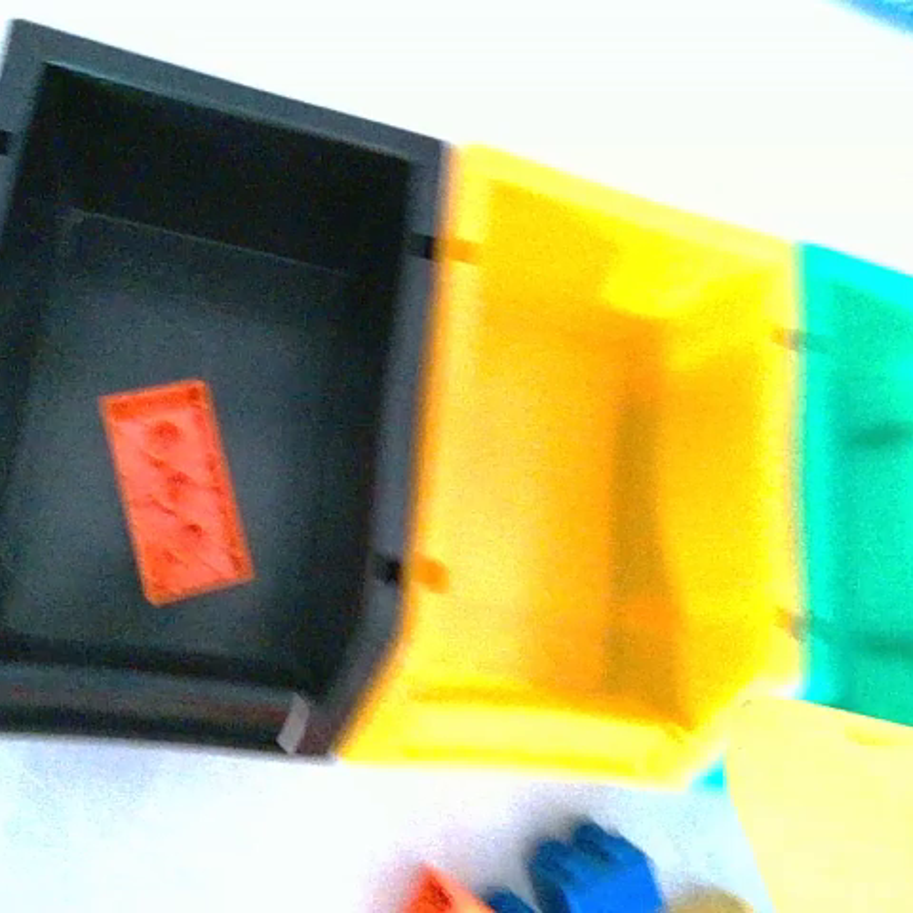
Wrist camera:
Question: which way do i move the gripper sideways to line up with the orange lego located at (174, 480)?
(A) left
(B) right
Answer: (A) left

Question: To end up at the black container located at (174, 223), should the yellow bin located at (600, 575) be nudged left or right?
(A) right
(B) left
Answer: (B) left

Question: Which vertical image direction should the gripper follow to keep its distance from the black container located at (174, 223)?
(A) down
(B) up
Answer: (A) down

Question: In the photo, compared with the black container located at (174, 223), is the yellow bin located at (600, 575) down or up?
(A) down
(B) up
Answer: (A) down

